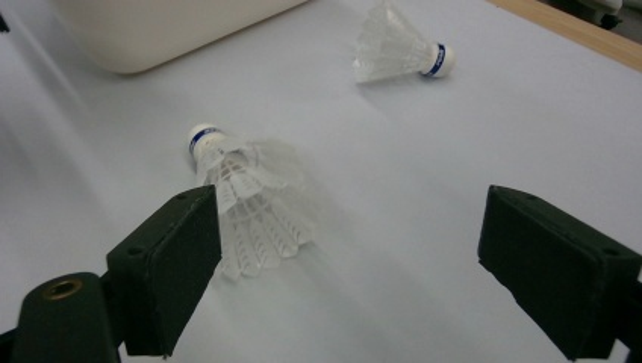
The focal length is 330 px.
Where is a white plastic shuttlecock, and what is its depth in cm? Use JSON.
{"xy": [253, 170], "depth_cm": 17.9}
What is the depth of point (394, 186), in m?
0.219
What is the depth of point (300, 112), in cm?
25.5
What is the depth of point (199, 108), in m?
0.254
